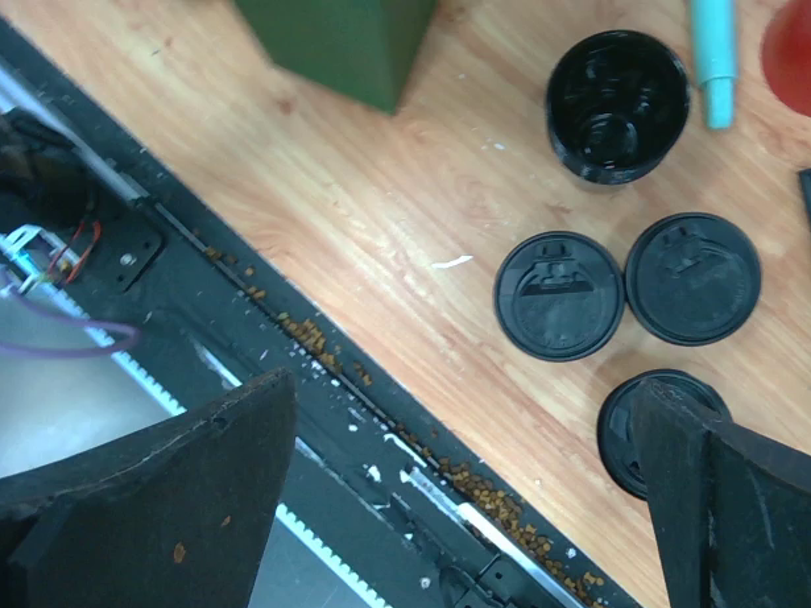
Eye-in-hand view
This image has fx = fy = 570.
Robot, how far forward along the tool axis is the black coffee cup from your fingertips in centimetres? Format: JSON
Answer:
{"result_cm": 31.2}
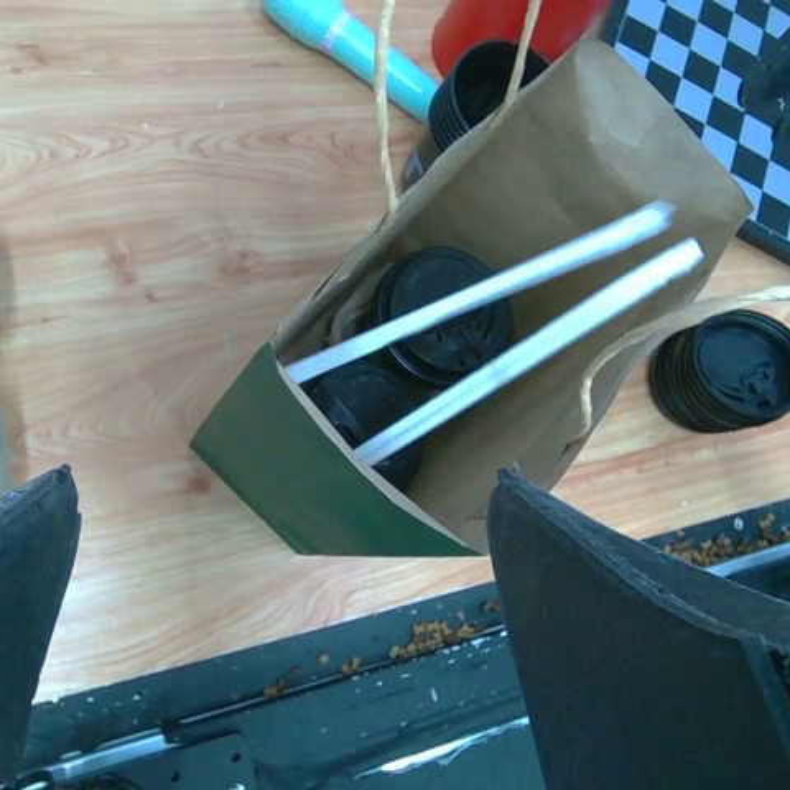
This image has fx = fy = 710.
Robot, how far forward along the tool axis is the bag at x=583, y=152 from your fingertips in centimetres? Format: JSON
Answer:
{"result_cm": 23.7}
